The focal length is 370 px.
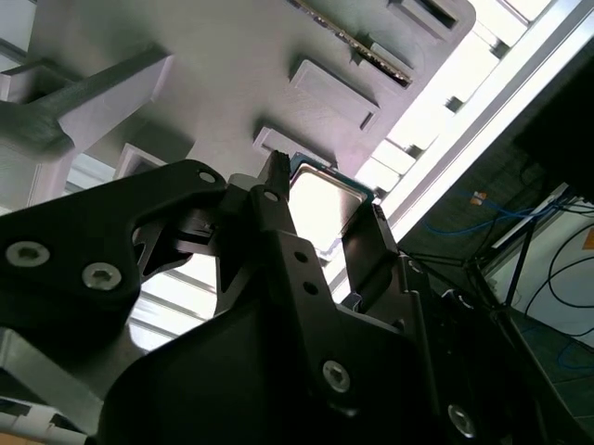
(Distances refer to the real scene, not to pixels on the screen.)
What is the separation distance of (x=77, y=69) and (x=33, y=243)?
20.7 centimetres

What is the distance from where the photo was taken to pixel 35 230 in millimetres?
68

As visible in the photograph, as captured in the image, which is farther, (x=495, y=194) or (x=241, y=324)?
(x=495, y=194)

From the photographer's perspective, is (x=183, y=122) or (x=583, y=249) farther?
(x=583, y=249)

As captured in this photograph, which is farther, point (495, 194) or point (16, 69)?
point (495, 194)

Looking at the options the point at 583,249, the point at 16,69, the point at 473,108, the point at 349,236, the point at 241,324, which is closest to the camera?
the point at 241,324

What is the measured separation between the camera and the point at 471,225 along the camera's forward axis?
1.326m

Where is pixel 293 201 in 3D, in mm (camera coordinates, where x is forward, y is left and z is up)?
(144, 1, 8)

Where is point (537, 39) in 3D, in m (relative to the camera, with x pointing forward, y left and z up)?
(0.221, -0.147, 0.110)

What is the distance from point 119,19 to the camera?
0.209 meters

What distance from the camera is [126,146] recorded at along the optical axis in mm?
210

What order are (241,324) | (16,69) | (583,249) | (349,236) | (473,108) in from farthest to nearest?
(583,249), (473,108), (16,69), (349,236), (241,324)

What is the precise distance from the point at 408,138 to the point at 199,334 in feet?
0.739

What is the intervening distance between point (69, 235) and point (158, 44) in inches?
7.31

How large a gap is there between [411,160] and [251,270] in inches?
8.03

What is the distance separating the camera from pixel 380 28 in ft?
0.691

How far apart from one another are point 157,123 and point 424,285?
204mm

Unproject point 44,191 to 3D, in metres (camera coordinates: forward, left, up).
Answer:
(0.115, 0.080, 0.009)

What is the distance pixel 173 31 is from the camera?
0.212 m

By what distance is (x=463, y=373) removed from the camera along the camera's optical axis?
0.259ft

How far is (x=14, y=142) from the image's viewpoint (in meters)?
0.105

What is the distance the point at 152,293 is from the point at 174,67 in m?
0.207

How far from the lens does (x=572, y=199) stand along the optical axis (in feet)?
3.565
